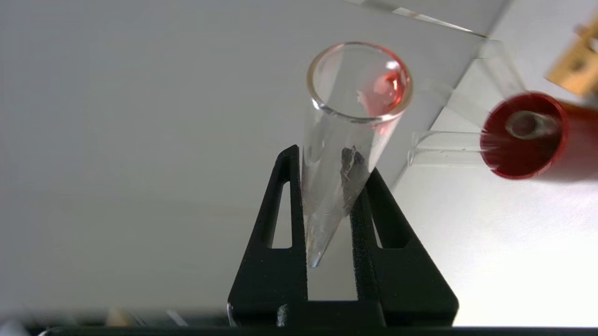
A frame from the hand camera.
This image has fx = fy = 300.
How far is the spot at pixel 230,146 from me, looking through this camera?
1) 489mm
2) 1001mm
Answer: 1) 489mm
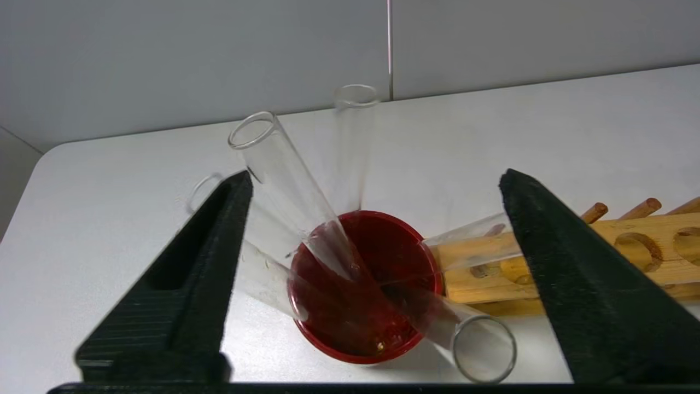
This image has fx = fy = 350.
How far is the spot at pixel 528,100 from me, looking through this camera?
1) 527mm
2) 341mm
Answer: 2) 341mm
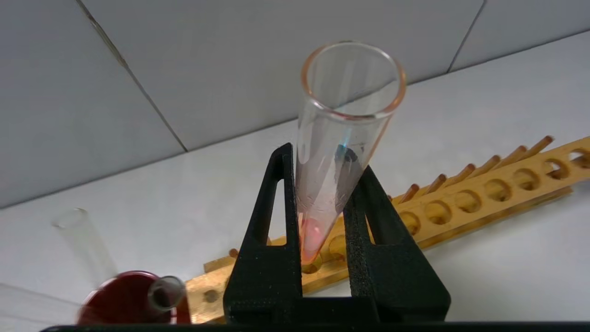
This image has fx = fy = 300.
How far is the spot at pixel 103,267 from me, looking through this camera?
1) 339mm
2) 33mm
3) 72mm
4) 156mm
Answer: 1) 339mm
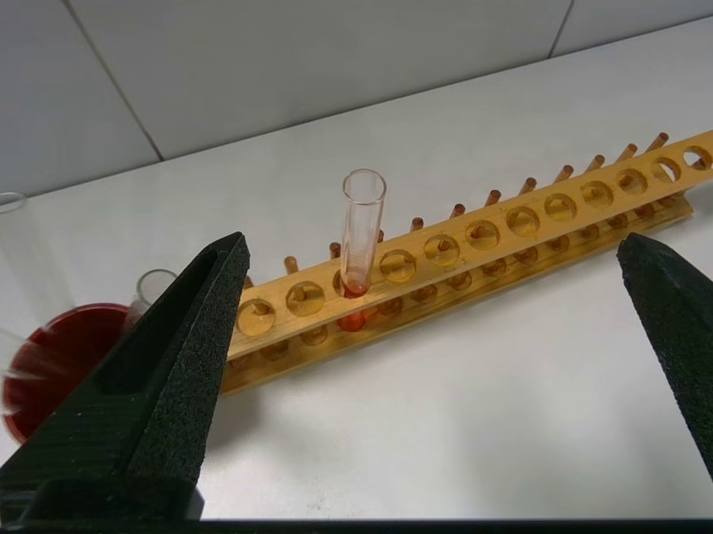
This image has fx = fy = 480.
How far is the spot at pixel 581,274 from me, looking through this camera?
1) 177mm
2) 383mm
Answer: 2) 383mm
